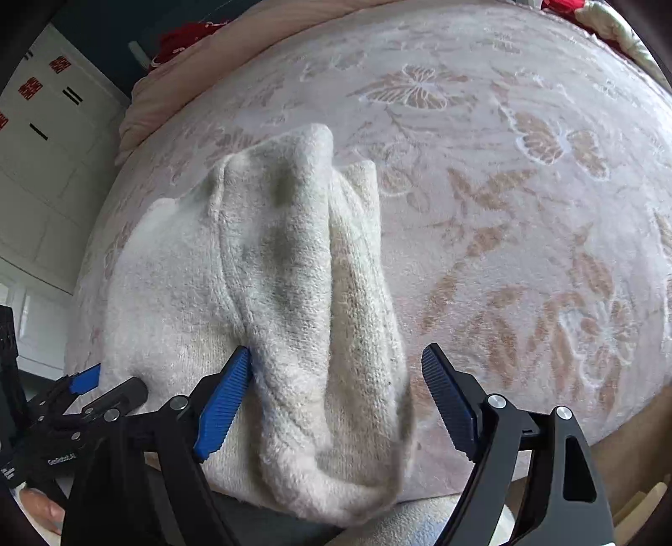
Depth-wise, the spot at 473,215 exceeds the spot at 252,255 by 2.3 cm.
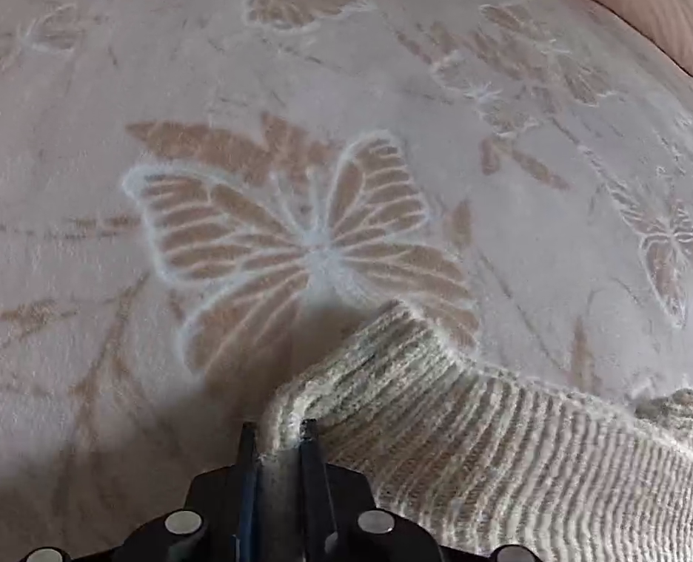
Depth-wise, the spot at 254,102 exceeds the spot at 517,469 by 4.5 cm.
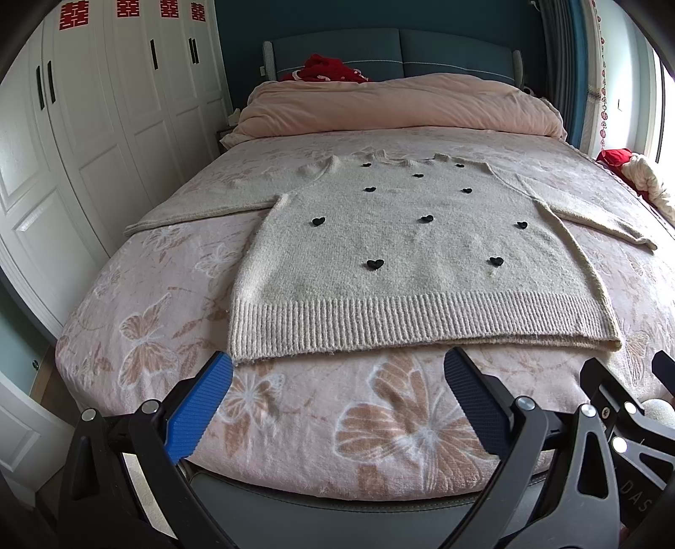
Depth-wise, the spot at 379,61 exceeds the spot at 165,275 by 98.4 cm.
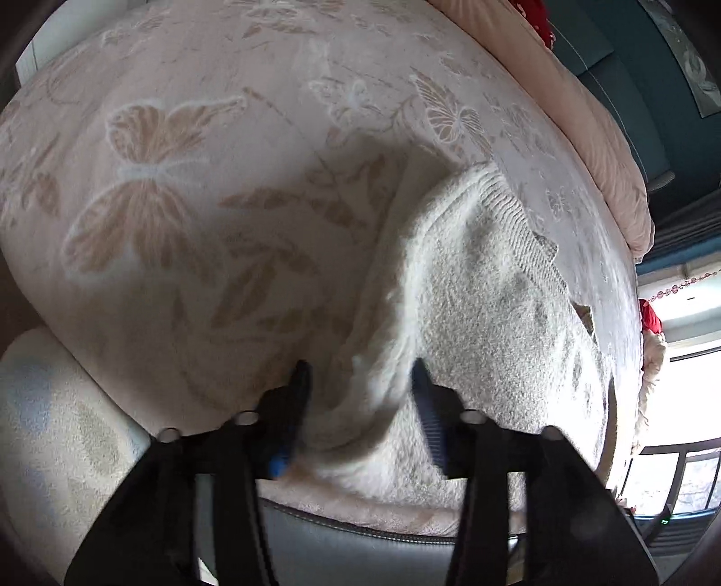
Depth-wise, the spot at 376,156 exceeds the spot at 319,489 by 5.9 cm.
